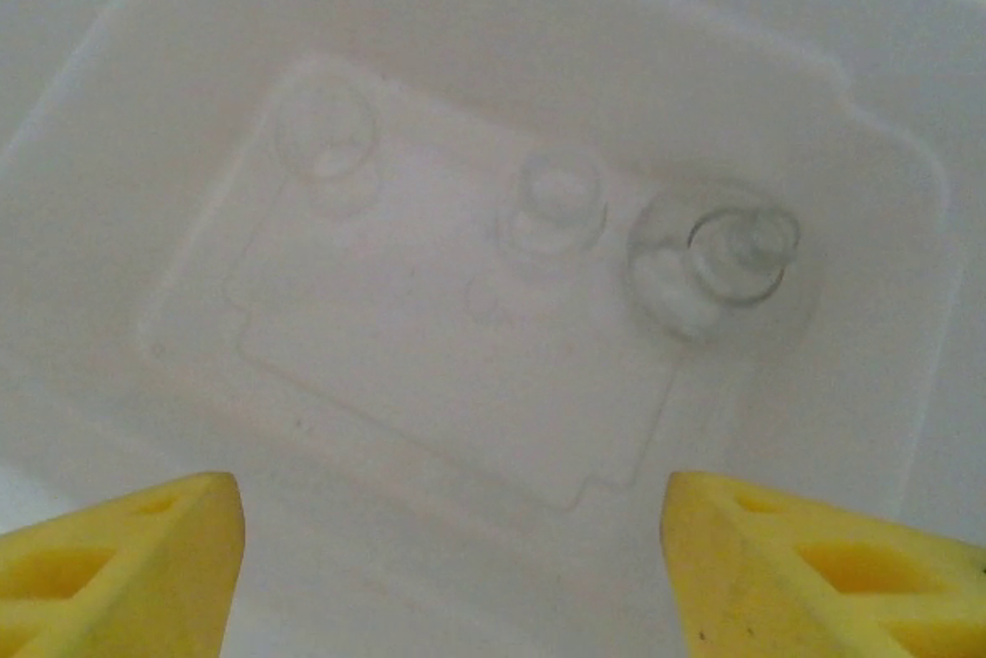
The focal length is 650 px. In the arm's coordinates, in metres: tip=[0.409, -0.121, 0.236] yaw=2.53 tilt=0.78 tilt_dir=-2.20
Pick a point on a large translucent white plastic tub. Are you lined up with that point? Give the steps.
Large translucent white plastic tub: at (453, 443)
Spot straight below the gripper: (440, 489)
Gap right in the picture ~ 0.006 m
Gap up in the picture ~ 0.020 m
Picture right, in the arm's axes = (cos(yaw), sin(yaw)) = (cos(2.53), sin(2.53)) = (-0.819, 0.574)
Picture up, in the arm's axes = (-sin(yaw), cos(yaw)) = (-0.574, -0.819)
Move = gap right * picture right + gap up * picture up = 0.006 * (-0.819, 0.574) + 0.020 * (-0.574, -0.819) = (-0.016, -0.013) m
New position = tip + move = (0.409, -0.121) + (-0.016, -0.013) = (0.393, -0.134) m
Distance to move = sqrt((-0.016)**2 + (-0.013)**2) = 0.021 m
Lined up (within 0.02 m)? 0.021 >= 0.02, so no
